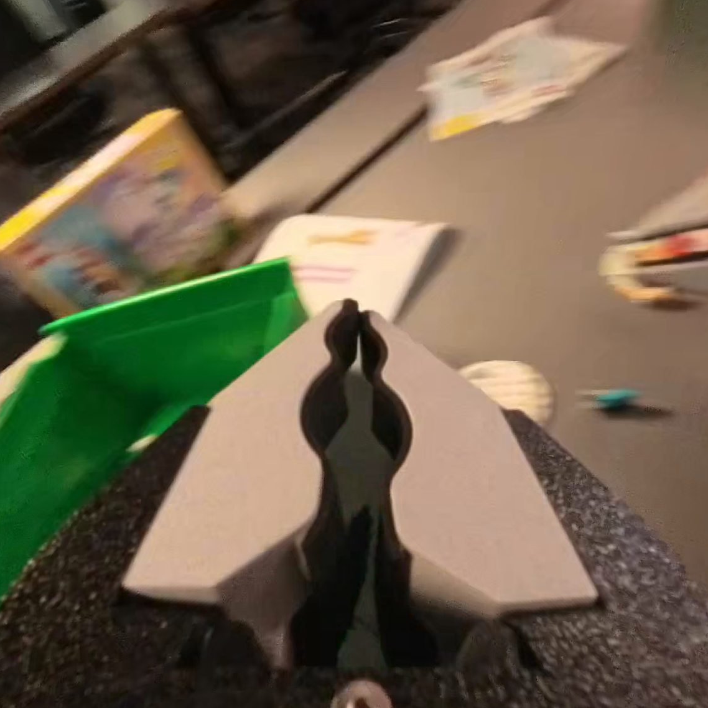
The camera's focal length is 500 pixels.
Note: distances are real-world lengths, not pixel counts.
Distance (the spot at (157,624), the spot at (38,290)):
46.5 centimetres
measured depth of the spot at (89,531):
7.2 centimetres
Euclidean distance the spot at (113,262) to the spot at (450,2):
294.6 centimetres
